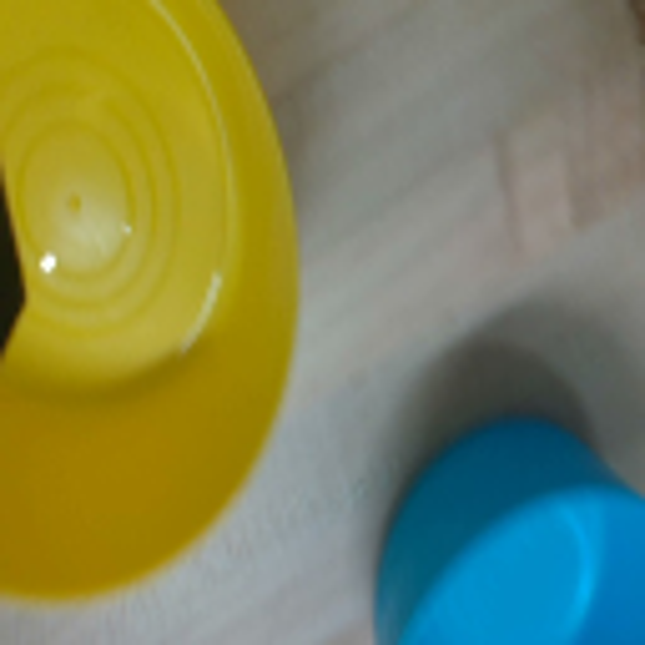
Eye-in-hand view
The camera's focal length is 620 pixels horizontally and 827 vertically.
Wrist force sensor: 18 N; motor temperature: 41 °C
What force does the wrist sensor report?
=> 18 N
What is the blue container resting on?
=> The blue container is resting on a pale, wood-patterned surface.
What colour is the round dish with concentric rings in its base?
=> Yellow
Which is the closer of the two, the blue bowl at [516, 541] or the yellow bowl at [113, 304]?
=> the yellow bowl
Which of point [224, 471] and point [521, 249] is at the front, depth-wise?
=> point [224, 471]
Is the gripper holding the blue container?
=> No, the gripper is not holding the blue container.
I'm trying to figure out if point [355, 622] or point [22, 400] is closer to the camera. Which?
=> point [22, 400]
